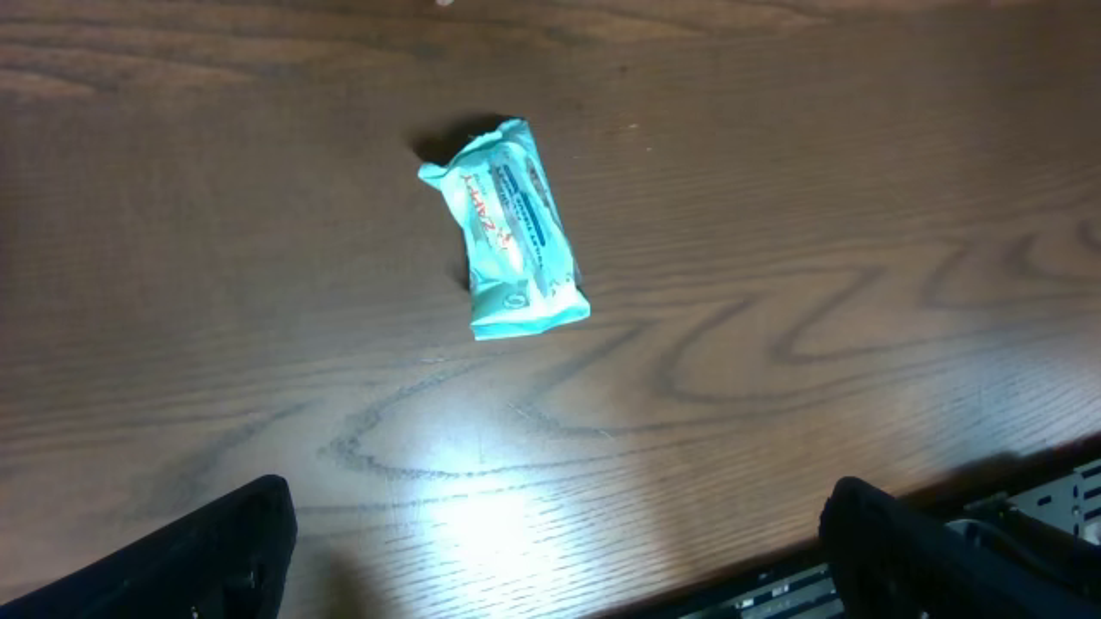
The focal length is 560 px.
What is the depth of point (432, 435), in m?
0.349
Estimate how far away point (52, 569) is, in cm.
30.2
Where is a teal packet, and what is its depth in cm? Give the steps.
Location: (528, 300)
Edges: (471, 143), (535, 332)
Span in pixels = √((535 - 471)² + (332 - 143)²) = 200 px
Actual span ≈ 11.2 cm
Depth = focal length · actual span / span in pixels = 560 · 11.2 / 200 = 31.4 cm
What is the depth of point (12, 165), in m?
0.278
